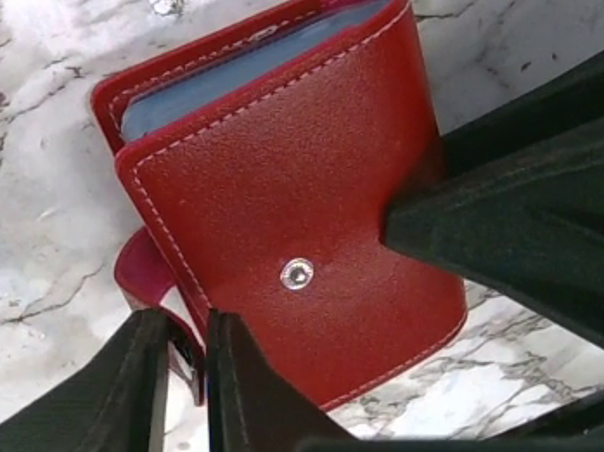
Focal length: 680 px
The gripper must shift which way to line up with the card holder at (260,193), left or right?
Right
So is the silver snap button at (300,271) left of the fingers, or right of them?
Right
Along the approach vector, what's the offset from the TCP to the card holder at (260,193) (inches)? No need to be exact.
1in
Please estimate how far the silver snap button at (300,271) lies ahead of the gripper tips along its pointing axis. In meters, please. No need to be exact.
0.02m
